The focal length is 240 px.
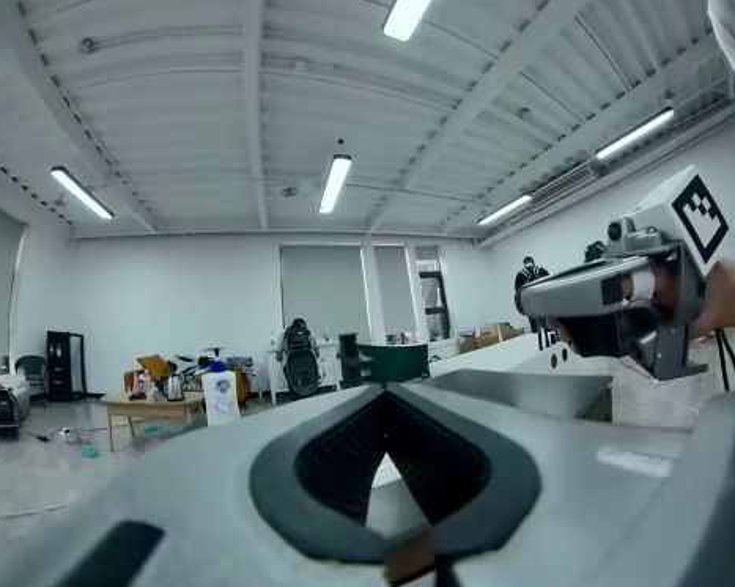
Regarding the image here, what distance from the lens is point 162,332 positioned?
313.1cm

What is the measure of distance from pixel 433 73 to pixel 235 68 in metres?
1.65

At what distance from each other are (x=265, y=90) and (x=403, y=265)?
3960 mm

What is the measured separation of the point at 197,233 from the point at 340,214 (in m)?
2.57

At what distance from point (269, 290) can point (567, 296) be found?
421.2cm

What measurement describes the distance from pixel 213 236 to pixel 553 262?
634.5 cm

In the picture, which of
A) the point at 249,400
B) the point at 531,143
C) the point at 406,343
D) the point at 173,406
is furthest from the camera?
the point at 406,343

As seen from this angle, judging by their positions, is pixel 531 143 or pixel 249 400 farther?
pixel 249 400

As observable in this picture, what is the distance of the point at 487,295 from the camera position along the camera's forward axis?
5.13 m

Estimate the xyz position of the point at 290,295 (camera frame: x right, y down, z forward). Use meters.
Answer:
(-1.358, 0.038, 4.100)

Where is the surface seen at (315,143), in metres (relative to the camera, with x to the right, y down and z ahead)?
(-0.588, -1.632, 2.286)

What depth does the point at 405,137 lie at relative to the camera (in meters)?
2.32

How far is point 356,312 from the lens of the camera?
14.656 feet

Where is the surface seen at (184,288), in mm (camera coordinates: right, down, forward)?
(-2983, -24, 3381)

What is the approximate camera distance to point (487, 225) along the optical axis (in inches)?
191.37

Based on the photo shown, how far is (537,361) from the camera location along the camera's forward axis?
1.43 meters

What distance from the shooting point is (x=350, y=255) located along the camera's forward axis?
182.23 inches

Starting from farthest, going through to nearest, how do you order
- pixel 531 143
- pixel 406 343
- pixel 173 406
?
pixel 406 343, pixel 531 143, pixel 173 406

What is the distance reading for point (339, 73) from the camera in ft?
4.81

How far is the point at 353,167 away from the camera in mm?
2783

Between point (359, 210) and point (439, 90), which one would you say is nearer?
point (439, 90)

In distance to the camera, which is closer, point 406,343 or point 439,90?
point 439,90

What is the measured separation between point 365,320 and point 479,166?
3.26 m
